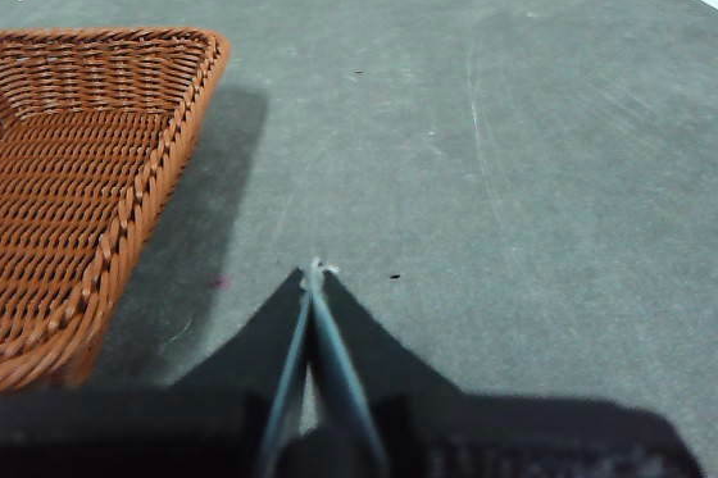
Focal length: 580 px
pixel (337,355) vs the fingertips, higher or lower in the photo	lower
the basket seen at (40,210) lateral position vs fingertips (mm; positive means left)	153
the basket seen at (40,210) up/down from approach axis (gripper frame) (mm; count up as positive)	-66
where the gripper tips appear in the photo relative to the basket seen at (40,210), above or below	below
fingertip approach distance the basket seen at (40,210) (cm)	17.6
